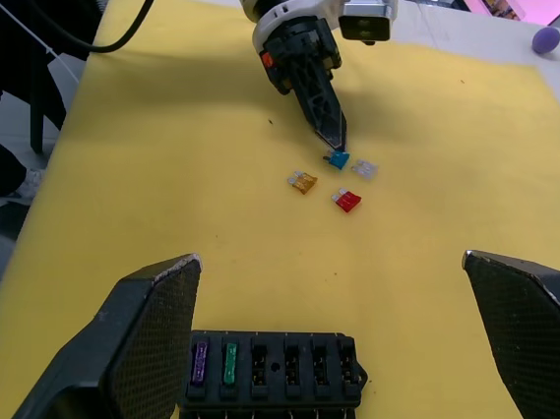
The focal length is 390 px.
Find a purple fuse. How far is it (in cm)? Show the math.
Location: (202, 346)
Opposite edges: (196, 385), (203, 341)
Size in pixels = √((203 − 196)² + (385 − 341)²) = 45 px
Actual size ≈ 2.1 cm
Distance = focal length × actual size / size in pixels = 390 × 2.1 / 45 = 18.2 cm
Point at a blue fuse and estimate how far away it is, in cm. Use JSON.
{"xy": [337, 157], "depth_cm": 30.8}
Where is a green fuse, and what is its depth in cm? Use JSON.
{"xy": [232, 347], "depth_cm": 19.3}
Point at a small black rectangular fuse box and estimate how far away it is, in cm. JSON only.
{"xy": [250, 381], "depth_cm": 18.6}
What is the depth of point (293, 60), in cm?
29.7
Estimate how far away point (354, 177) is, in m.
0.31
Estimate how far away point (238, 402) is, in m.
0.18
